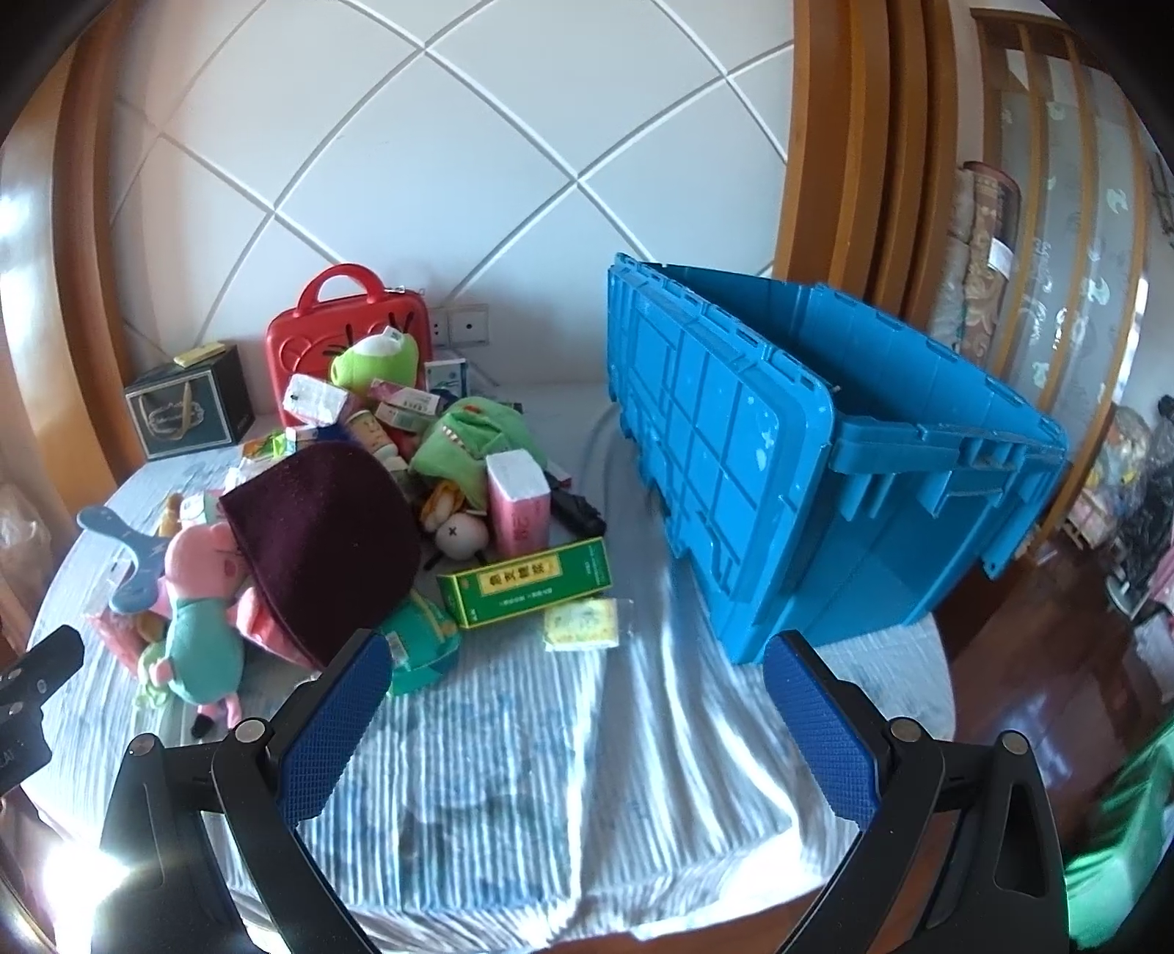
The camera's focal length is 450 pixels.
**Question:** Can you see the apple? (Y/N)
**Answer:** N

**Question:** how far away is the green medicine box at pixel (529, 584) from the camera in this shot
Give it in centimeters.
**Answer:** 43.7 centimeters

